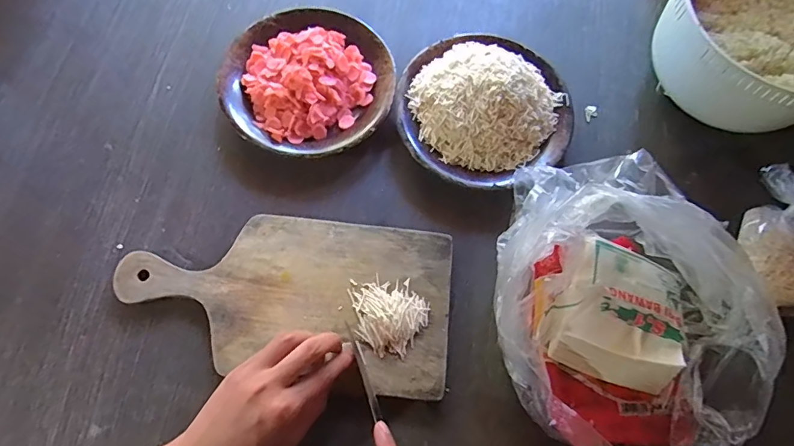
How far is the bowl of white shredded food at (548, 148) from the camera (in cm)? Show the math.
Edge pixels: (395, 111), (574, 111)
Actual size ≈ 19.1 cm
Size in pixels = 574 - 395 = 179 px
Focal length ≈ 470 px
Depth = focal length * actual size / size in pixels = 470 * 19.1 / 179 = 50.2 cm
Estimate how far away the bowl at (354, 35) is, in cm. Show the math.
Edge pixels: (215, 85), (395, 83)
Actual size ≈ 19.8 cm
Size in pixels = sqrt((395 - 215)^2 + (85 - 83)^2) = 180 px
Depth = focal length * actual size / size in pixels = 470 * 19.8 / 180 = 51.7 cm
